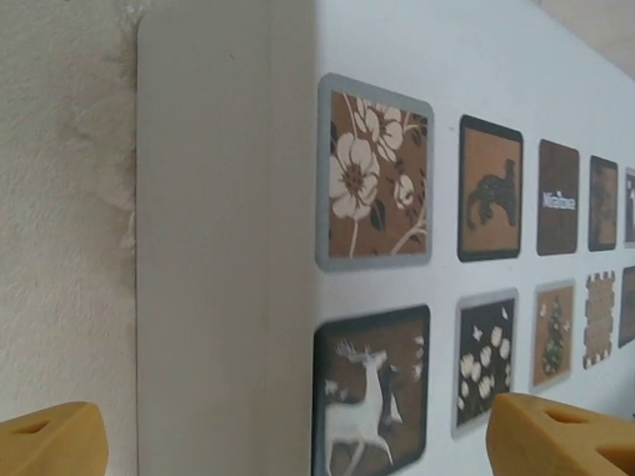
From pixel (313, 110), how far is pixel (410, 341), in meters? Answer: Roughly 0.059 metres.
From pixel (423, 419), how far is pixel (315, 10), in meters? Answer: Roughly 0.096 metres.
From pixel (433, 276), how far is pixel (474, 256), in meters? Answer: Roughly 0.021 metres.
Does the camera see pixel (498, 277) from a shorter distance than pixel (410, 341)? Return a boolean. Answer: false
How far does the camera sit from pixel (433, 276), in meters? Answer: The camera is 0.122 metres from pixel (433, 276).
From this vantage point, how far off is pixel (474, 256), in meters? Answer: Roughly 0.136 metres.
Range to pixel (313, 110), in meters? Answer: I'd estimate 0.092 metres.
